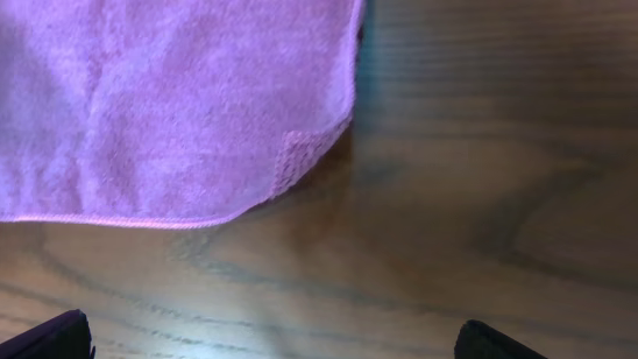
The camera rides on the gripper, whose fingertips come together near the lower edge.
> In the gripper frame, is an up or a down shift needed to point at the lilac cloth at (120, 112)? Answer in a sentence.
In the tool frame, pointing straight at the lilac cloth at (120, 112) requires the gripper to move up.
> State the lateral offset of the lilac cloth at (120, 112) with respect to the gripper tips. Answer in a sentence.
Measured sideways from the fingers, the position of the lilac cloth at (120, 112) is 8.3 cm left.
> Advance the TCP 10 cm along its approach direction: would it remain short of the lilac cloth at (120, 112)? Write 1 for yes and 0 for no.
1
